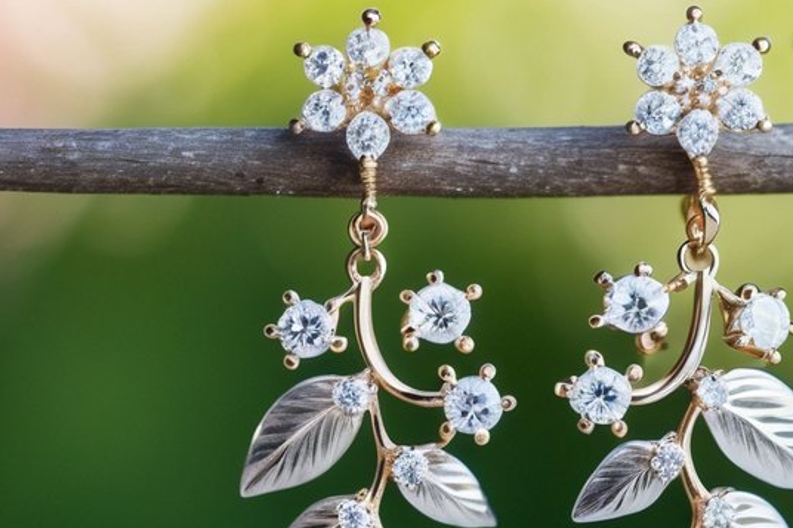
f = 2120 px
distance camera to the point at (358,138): 13.9 centimetres.
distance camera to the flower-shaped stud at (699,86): 14.2 centimetres.
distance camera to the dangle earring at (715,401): 14.6 centimetres.
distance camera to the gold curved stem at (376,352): 14.5 centimetres.
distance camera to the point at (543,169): 13.7 centimetres.
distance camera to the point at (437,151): 13.8 centimetres.
